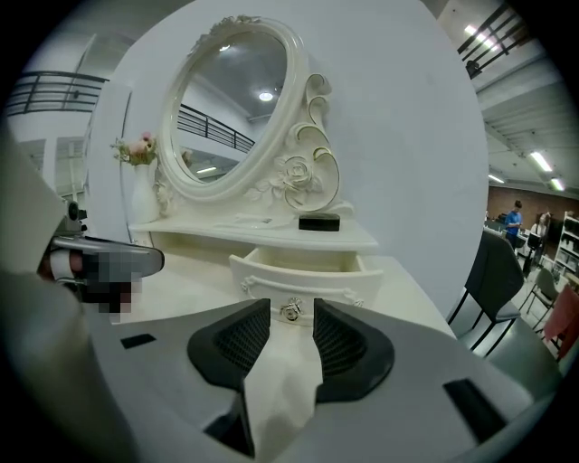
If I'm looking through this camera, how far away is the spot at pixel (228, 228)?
22.6 centimetres

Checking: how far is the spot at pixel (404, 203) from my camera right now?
27.6 centimetres

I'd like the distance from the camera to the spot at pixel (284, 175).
27.1 centimetres

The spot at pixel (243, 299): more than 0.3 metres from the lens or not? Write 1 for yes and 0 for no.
0

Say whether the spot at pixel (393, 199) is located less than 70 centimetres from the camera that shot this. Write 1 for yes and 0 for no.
1

